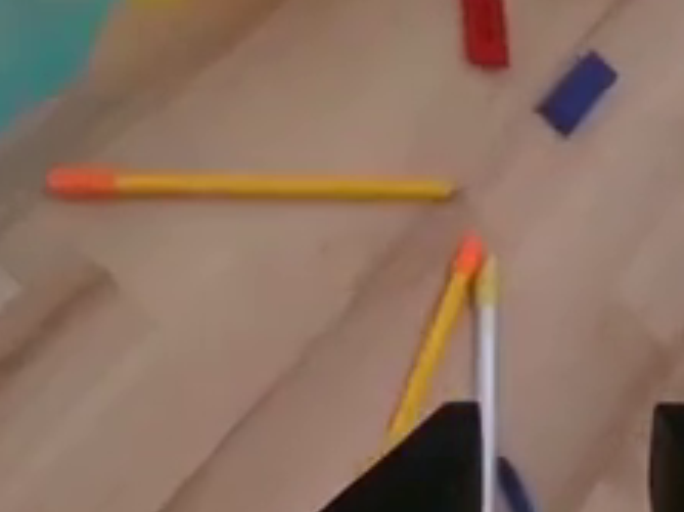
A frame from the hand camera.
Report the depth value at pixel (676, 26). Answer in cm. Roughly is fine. Approximately 54cm
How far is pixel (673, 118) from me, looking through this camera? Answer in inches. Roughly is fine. Approximately 20in
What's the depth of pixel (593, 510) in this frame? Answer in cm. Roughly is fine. Approximately 43cm
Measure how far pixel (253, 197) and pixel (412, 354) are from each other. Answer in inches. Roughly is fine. Approximately 4in
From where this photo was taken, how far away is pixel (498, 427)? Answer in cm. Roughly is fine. Approximately 43cm
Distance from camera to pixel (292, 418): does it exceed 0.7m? No
